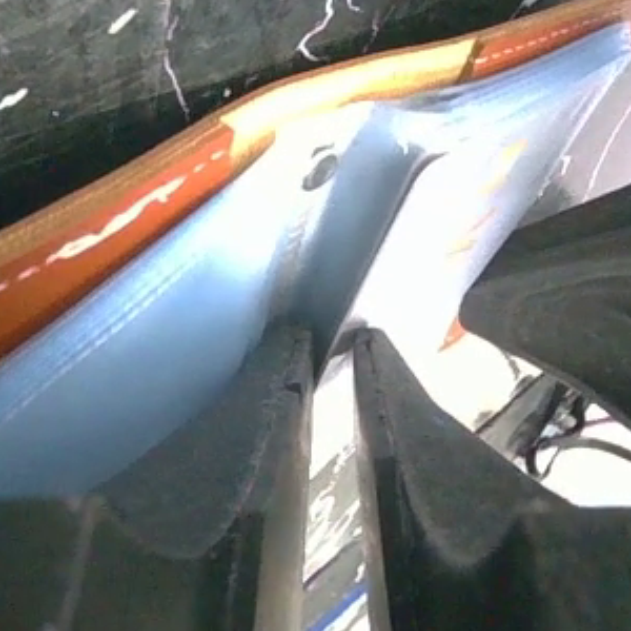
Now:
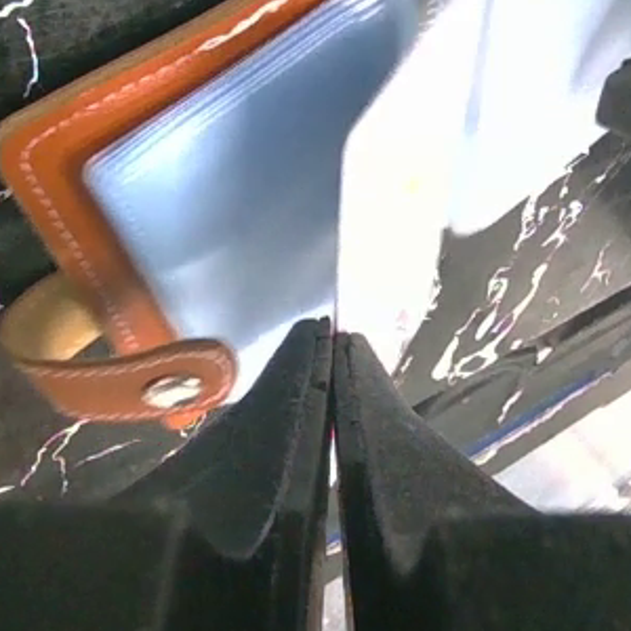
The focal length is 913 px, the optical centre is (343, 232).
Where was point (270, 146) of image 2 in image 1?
out of view
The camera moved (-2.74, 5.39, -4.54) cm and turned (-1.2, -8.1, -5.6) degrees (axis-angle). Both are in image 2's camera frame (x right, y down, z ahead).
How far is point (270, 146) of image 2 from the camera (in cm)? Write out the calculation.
In image 1: out of view, so can't triangulate
Depth by eye ≈ 15.8 cm
